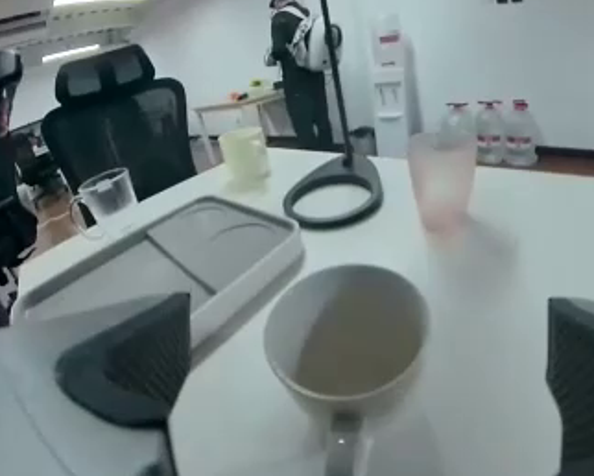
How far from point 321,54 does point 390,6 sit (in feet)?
3.089

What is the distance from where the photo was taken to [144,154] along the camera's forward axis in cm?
92.6

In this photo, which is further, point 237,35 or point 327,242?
point 237,35

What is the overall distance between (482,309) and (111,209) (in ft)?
1.585

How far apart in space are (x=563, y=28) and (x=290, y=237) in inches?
94.59

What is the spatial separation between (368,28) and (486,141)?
1.465 meters

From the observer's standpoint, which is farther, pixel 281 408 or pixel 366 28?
pixel 366 28

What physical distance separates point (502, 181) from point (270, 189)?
376 millimetres

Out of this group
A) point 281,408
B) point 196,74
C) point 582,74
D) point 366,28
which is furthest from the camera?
point 196,74

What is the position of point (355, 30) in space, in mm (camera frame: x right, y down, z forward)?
(442, -1803, 1951)

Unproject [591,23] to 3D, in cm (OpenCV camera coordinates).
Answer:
(196.3, -136.9, 82.6)

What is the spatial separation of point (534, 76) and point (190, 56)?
4437mm

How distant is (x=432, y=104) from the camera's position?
79.39 inches

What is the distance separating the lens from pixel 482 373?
6.20 inches

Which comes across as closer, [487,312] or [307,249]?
[487,312]

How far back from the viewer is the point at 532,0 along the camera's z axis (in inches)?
40.42

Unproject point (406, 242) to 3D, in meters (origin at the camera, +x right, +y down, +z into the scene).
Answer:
(0.116, 0.008, 0.284)

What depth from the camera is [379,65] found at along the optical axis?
6.061ft

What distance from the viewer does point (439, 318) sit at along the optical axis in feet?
0.665

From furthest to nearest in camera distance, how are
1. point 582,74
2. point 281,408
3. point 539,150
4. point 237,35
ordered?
point 237,35, point 539,150, point 582,74, point 281,408

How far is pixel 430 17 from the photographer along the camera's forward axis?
159.1 centimetres

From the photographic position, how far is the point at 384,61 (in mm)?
1811

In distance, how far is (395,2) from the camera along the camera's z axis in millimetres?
1688
